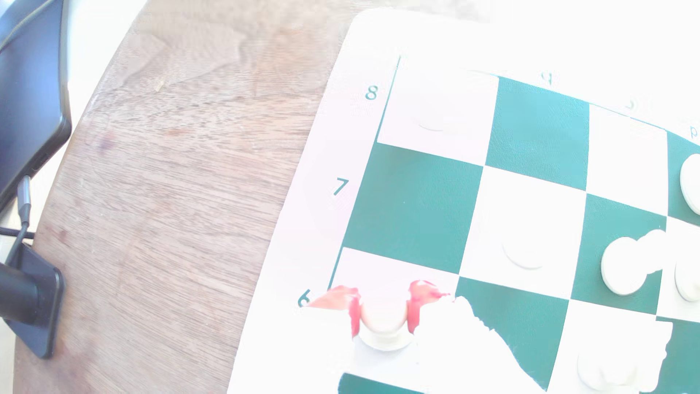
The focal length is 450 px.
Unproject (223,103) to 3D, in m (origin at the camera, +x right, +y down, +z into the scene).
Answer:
(-0.056, -0.040, 0.162)

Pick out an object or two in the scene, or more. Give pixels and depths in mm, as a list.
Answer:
- pawn [383, 325]: 123 mm
- light square [394, 276]: 133 mm

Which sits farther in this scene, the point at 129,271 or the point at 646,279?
the point at 129,271

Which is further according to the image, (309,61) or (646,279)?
(309,61)

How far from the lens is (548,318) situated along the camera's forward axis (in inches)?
4.82

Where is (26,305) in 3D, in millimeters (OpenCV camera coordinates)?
(-148, 43, 131)

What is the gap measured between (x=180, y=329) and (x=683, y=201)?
0.187m

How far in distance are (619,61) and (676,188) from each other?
0.058m

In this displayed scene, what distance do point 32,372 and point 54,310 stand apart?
0.148 ft

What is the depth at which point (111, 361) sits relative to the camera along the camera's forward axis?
5.26 inches

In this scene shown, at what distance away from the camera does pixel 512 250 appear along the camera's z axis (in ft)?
0.429

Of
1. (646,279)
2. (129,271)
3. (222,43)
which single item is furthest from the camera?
(222,43)

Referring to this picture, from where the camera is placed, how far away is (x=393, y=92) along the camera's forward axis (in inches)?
6.04

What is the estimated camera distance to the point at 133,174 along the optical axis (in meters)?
0.157

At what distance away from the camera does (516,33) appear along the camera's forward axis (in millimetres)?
158

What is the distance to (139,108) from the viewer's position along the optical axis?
168 mm

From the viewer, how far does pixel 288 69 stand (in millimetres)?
163

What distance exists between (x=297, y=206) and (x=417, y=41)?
77mm
